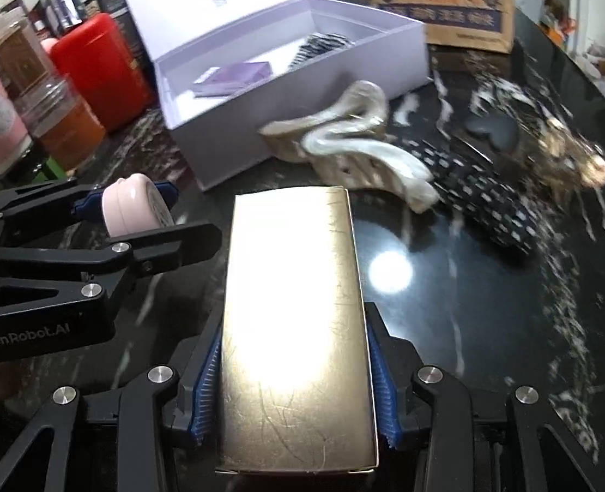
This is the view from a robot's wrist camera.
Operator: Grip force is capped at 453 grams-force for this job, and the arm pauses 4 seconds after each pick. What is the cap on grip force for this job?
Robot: The grip force is capped at 453 grams-force.
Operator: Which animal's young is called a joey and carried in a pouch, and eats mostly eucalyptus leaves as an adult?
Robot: The koala
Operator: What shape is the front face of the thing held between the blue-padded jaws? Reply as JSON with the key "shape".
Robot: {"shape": "rectangle"}
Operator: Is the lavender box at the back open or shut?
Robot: It's open.
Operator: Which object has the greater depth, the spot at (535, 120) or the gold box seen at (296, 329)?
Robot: The spot at (535, 120).
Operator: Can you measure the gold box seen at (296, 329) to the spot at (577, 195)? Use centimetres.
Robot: 19.2 centimetres.
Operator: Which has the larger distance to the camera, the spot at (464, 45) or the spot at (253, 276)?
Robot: The spot at (464, 45).
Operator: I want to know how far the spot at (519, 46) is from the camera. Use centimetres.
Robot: 27.3 centimetres.
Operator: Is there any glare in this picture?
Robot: Yes, bright light reflects off the shiny gold surface and the glossy dark countertop.
